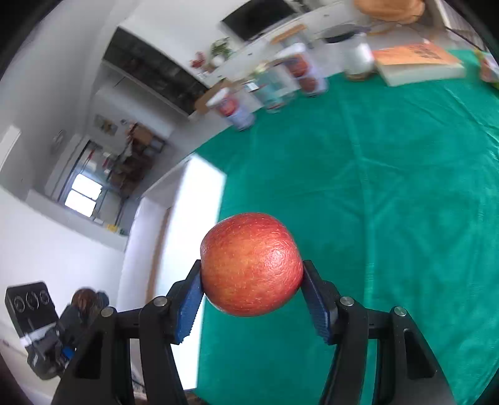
**Question:** Please work out how wide the red apple at (x=252, y=267) is. I need it in centimeters. Format: JSON
**Answer:** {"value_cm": 5.4}

